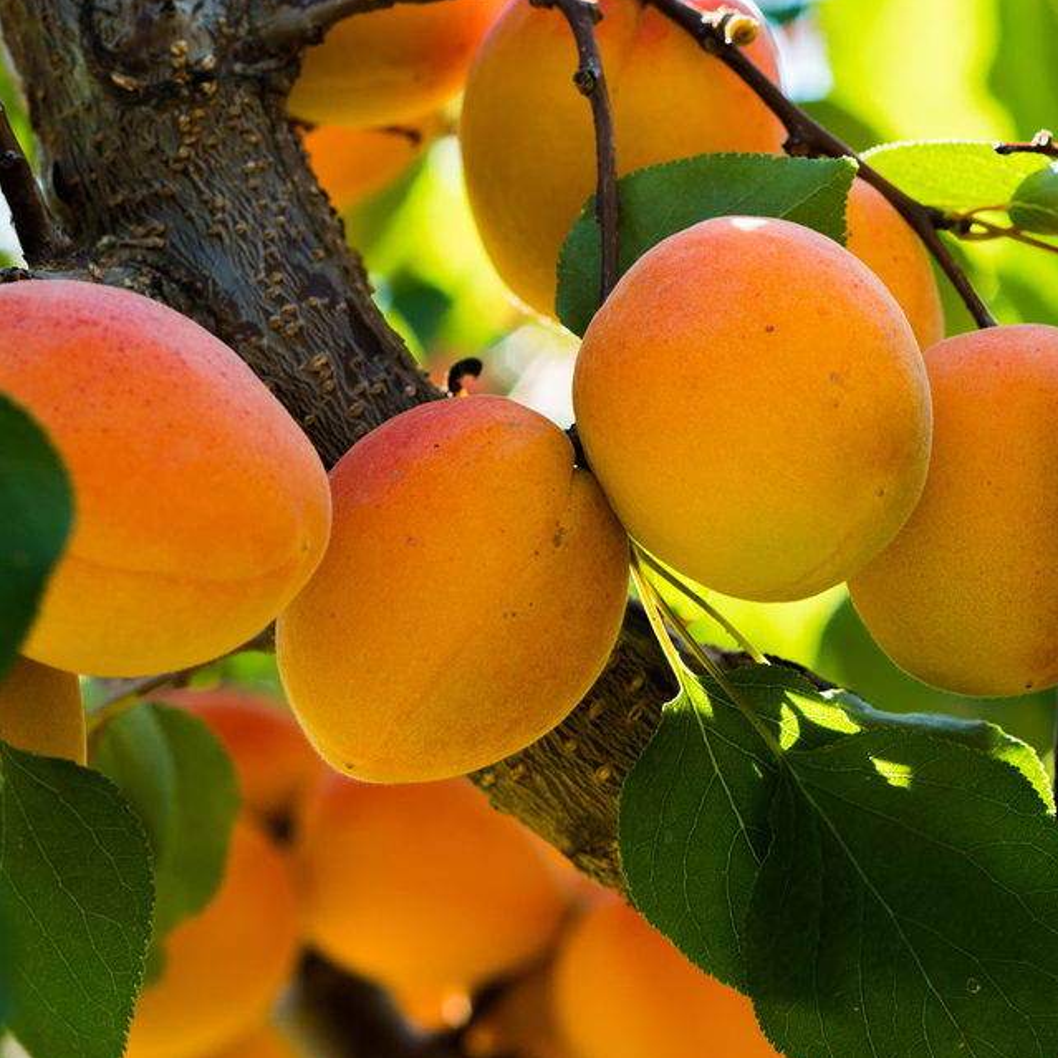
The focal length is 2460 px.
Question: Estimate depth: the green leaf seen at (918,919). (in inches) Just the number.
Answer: 13.1

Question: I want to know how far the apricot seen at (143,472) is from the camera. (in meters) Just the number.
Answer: 0.287

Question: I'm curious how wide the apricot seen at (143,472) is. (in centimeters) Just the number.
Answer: 5.0

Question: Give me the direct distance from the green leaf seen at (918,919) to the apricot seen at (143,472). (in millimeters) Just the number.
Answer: 122

